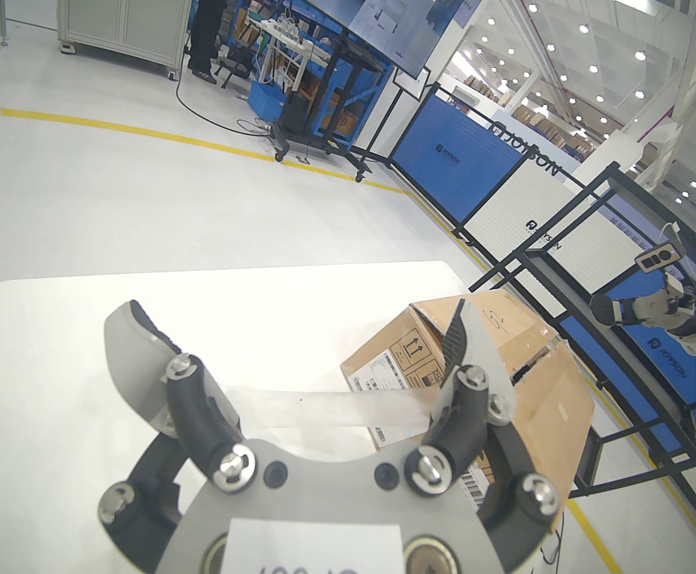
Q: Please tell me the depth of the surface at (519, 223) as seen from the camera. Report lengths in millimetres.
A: 2681 millimetres from the camera.
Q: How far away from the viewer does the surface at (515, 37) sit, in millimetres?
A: Close to 3662 millimetres.
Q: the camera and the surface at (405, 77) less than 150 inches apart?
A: Yes
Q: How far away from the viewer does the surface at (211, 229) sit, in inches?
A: It's about 55.1 inches away.
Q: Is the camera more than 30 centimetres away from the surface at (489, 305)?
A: Yes
